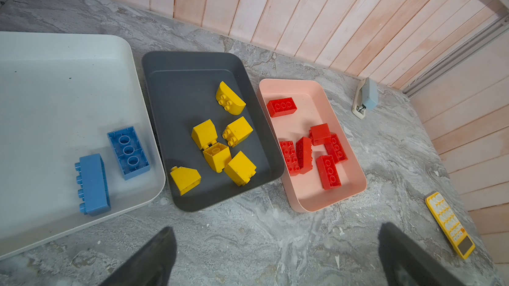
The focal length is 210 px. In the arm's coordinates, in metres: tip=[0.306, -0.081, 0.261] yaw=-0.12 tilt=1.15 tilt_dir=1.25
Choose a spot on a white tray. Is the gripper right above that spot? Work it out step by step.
White tray: at (53, 81)
Going straight down, the gripper lands at: (197, 269)
Error right in the picture ≈ -0.255 m
Error up in the picture ≈ 0.213 m
Picture right, in the arm's axes = (cos(yaw), sin(yaw)) = (cos(-0.12), sin(-0.12)) = (0.993, -0.120)
Picture up, in the arm's axes = (-sin(yaw), cos(yaw)) = (0.120, 0.993)
Move = error right × picture right + error up × picture up = -0.255 × (0.993, -0.120) + 0.213 × (0.120, 0.993) = (-0.228, 0.242) m
New position = tip + move = (0.306, -0.081) + (-0.228, 0.242) = (0.078, 0.161) m
Length of the move = √((-0.228)² + 0.242²) = 0.332 m
Lined up (within 0.02 m)? 0.332 ≥ 0.02, so no
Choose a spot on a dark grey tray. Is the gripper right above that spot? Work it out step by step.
Dark grey tray: at (180, 88)
Going straight down, the gripper lands at: (197, 269)
Error right in the picture ≈ -0.092 m
Error up in the picture ≈ 0.267 m
Picture right, in the arm's axes = (cos(yaw), sin(yaw)) = (cos(-0.12), sin(-0.12)) = (0.993, -0.120)
Picture up, in the arm's axes = (-sin(yaw), cos(yaw)) = (0.120, 0.993)
Move = error right × picture right + error up × picture up = -0.092 × (0.993, -0.120) + 0.267 × (0.120, 0.993) = (-0.059, 0.276) m
New position = tip + move = (0.306, -0.081) + (-0.059, 0.276) = (0.247, 0.195) m
Length of the move = √((-0.059)² + 0.276²) = 0.282 m
Lined up (within 0.02 m)? 0.282 ≥ 0.02, so no
